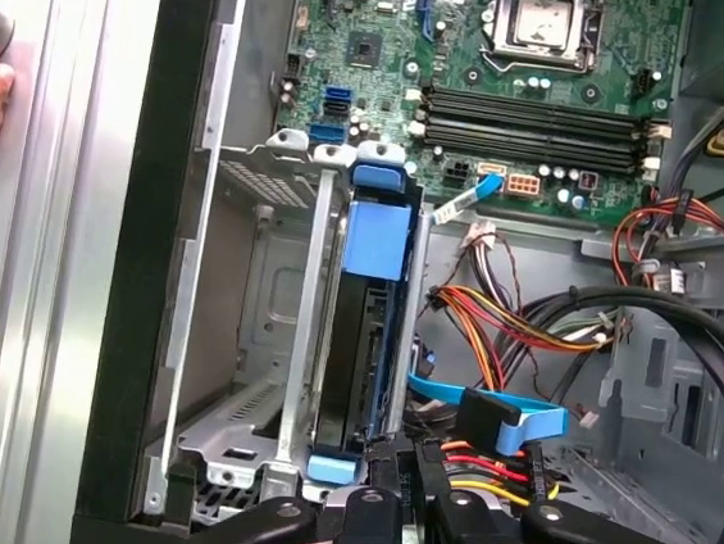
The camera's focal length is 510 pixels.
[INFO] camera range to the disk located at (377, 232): 18 centimetres
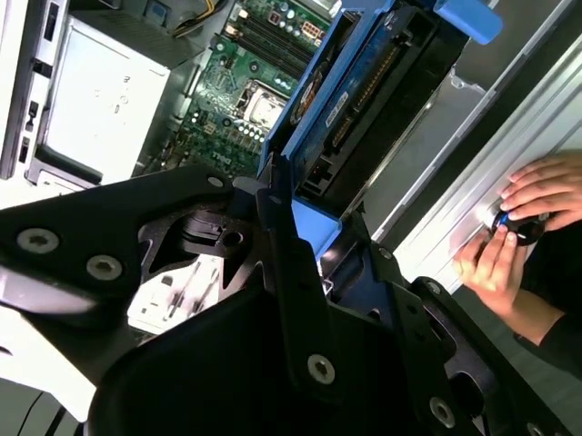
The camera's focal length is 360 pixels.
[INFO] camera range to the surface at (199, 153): 46 centimetres
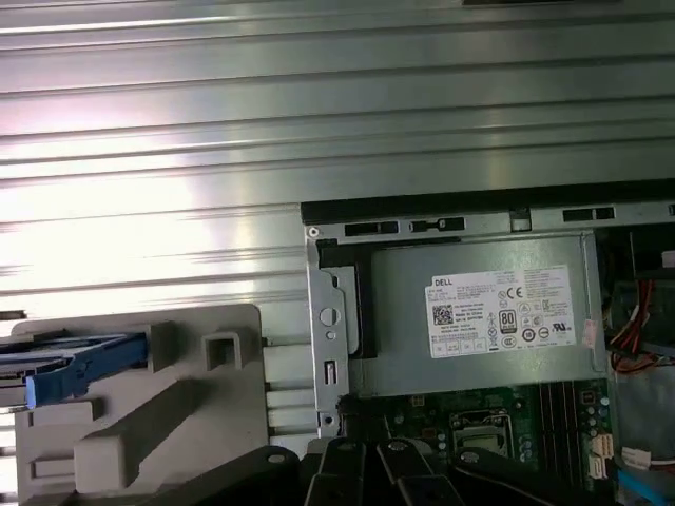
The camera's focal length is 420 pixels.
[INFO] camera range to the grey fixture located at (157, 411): 29 centimetres
